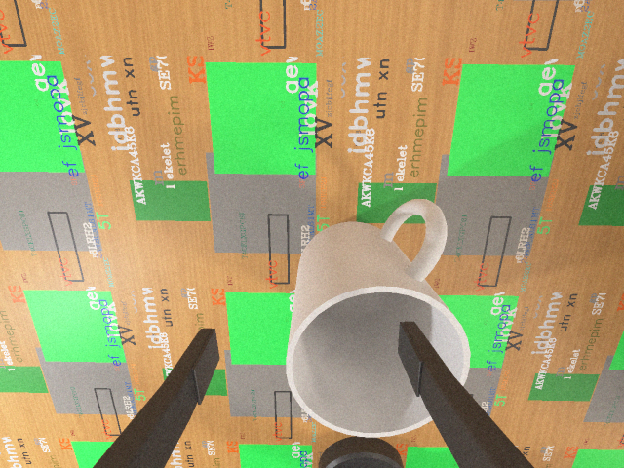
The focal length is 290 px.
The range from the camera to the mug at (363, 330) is nine inches.
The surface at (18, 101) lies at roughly eight inches from the camera.
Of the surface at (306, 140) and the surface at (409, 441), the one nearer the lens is the surface at (306, 140).
